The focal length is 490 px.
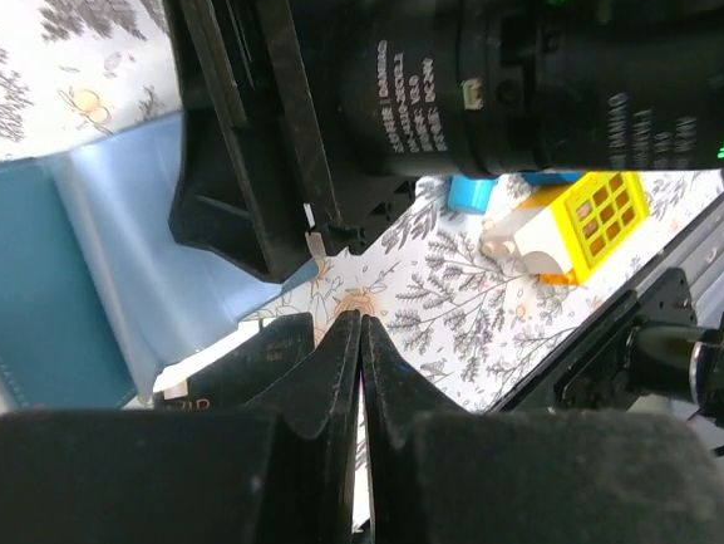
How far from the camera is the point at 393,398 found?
0.271 ft

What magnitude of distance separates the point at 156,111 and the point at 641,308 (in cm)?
41.2

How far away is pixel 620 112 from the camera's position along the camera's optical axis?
0.350ft

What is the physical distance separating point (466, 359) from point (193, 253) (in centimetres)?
19.6

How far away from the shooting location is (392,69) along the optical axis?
126 mm

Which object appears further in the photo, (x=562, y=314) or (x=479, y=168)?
(x=562, y=314)

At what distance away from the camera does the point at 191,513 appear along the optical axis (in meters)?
0.030

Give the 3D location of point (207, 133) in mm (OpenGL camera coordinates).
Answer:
(-52, 47, -165)

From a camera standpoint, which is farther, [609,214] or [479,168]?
[609,214]

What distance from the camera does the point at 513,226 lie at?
0.323 meters

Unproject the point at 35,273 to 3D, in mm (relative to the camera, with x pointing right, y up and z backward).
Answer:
(-118, 0, -177)

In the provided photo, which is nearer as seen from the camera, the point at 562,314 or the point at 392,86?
the point at 392,86

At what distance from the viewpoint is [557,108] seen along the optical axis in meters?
0.112

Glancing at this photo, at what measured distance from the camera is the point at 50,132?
0.210 metres

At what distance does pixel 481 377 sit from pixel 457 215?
0.113m

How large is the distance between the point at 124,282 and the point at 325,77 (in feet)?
0.420

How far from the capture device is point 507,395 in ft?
1.165

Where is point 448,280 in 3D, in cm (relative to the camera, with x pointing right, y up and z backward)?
(5.7, -0.6, -32.4)

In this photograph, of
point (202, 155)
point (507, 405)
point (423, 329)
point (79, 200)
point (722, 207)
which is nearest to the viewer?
point (202, 155)

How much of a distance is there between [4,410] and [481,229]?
11.03 inches

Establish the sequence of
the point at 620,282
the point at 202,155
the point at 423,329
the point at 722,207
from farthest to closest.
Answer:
the point at 722,207, the point at 620,282, the point at 423,329, the point at 202,155

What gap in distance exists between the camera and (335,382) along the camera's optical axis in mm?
91

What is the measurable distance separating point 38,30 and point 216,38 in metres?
0.135
